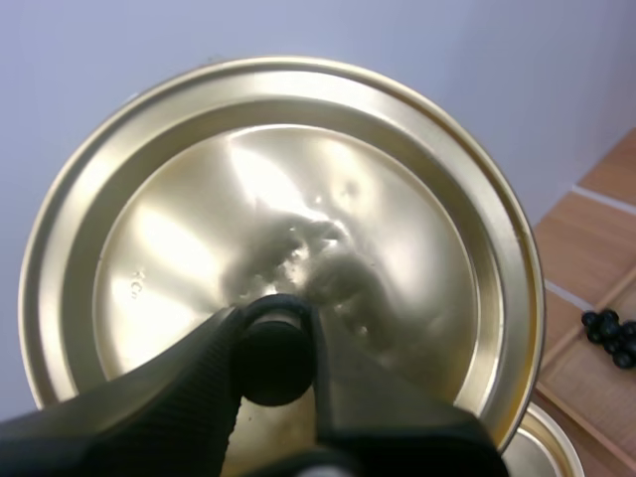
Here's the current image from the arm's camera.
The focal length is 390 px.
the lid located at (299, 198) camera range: 5.4 inches.
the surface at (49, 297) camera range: 5.2 inches.
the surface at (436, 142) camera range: 5.1 inches.
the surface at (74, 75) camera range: 9.5 inches.
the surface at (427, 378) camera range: 5.5 inches.
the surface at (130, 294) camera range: 5.4 inches.
